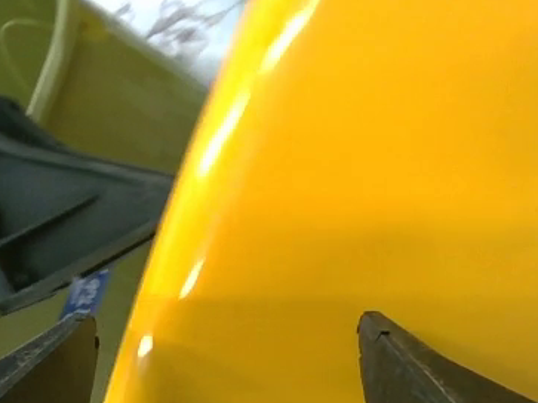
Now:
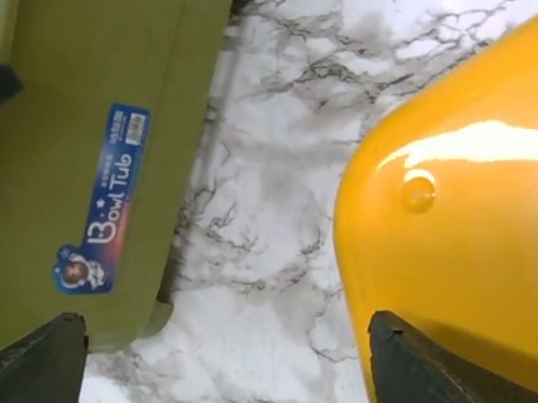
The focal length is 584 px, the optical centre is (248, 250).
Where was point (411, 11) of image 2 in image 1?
hidden
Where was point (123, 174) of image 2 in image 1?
[89, 295]
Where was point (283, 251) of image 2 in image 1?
hidden
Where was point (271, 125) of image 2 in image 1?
hidden
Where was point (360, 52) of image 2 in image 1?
hidden
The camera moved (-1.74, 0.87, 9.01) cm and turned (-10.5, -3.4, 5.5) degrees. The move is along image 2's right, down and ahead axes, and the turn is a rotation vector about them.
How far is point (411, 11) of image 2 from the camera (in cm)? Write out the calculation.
Match in image 1: hidden, so can't triangulate
Estimated depth: about 29.7 cm
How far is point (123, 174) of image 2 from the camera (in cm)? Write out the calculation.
Match in image 1: (89, 295)
Lens distortion: small
With the camera's turn undone = (89, 295) rotated by (10.5, 3.4, -5.5) degrees = (125, 201)
Shift in y = 201 - 174 = 27 px
Pixels from centre = 201 - 250 = -49 px
Depth = (focal length * move down - pixels from centre * move ahead) / shift = (584 * 0.87 - (-49) * 9.01) / 27 = (508.08 - (-441.49)) / 27 = 949.57 / 27 = 35.2 cm
